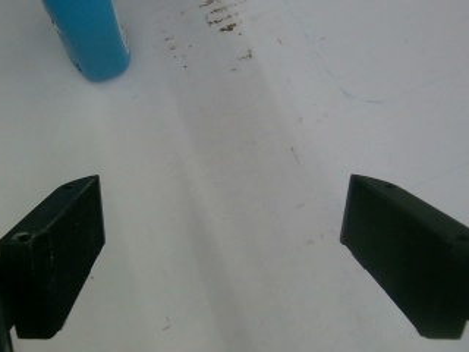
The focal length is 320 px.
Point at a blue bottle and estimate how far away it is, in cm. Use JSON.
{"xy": [84, 18], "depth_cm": 19.1}
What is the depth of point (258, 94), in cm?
26.5
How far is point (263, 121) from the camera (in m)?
0.258
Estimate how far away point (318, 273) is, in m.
0.225
